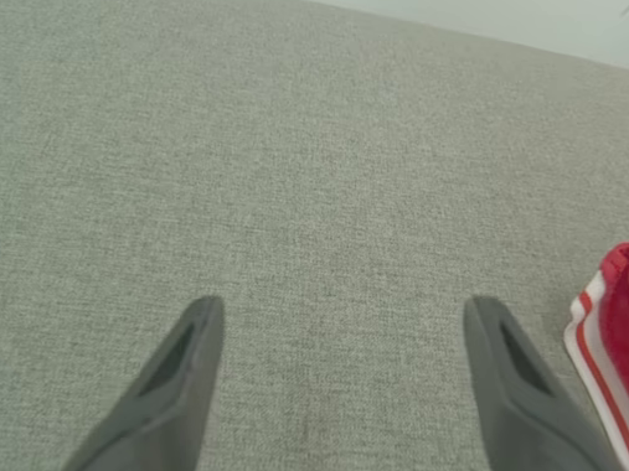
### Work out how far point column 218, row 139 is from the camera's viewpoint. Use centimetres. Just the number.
26.0

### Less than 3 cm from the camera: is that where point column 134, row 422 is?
No.

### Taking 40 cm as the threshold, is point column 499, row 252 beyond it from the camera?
No.

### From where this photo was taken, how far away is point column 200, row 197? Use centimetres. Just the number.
23.2

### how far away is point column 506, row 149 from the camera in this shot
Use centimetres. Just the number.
29.3

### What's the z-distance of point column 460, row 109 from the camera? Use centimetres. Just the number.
31.4

